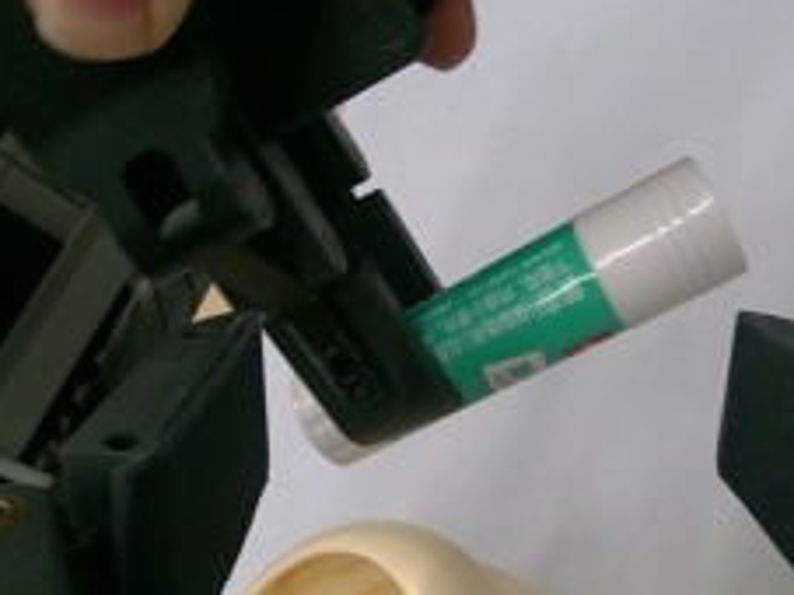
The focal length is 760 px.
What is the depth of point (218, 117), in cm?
10.7
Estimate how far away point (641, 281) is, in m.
0.146
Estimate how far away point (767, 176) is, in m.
0.303
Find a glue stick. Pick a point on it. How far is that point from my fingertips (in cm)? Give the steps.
Where the fingertips would meet: pixel (517, 400), depth ~ 11.2 cm
Glue stick: pixel (645, 250), depth ~ 14.5 cm
Ahead = object depth - fingertip depth = 14.5 - 11.2 = 3.3 cm
Right of the fingertips ~ 2.8 cm
Down from the fingertips ~ -2.7 cm
Distance = sqrt(ahead**2 + right**2 + down**2) = sqrt(3.3**2 + 2.8**2 + (-2.7)**2) = 5.1 cm
